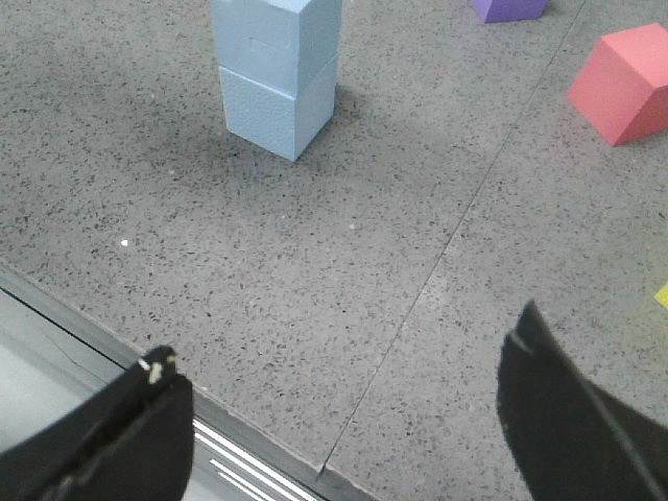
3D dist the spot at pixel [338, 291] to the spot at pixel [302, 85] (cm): 13.4
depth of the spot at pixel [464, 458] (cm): 27.4
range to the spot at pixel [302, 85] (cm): 33.0
